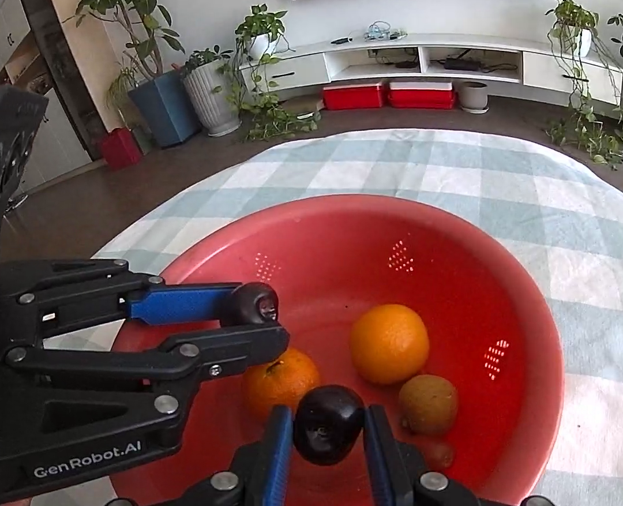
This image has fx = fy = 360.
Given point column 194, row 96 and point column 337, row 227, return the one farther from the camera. Point column 194, row 96.
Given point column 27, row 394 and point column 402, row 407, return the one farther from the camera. Point column 402, row 407.
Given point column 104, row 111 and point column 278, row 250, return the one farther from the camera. Point column 104, row 111.
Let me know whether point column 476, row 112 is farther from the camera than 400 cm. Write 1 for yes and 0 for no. 0
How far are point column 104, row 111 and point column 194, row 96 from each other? 109.9 cm.
